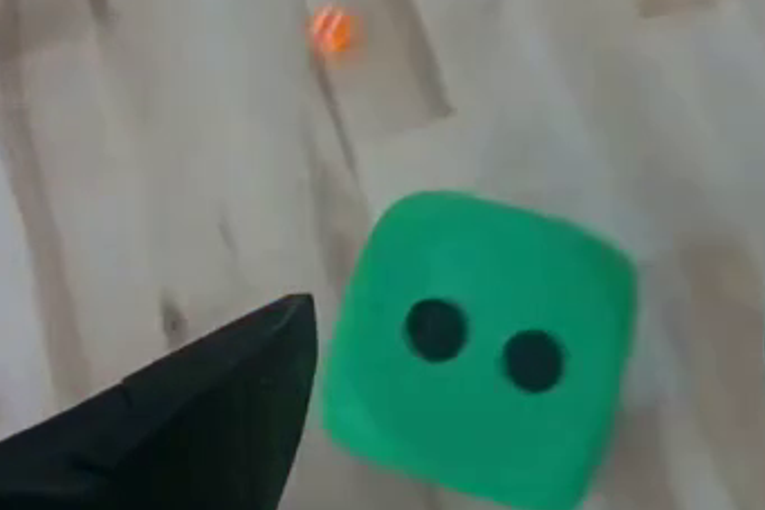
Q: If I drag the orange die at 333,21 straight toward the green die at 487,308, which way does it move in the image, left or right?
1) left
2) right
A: 2
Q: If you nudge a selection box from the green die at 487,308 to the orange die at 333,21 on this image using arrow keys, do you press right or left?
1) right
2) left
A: 2
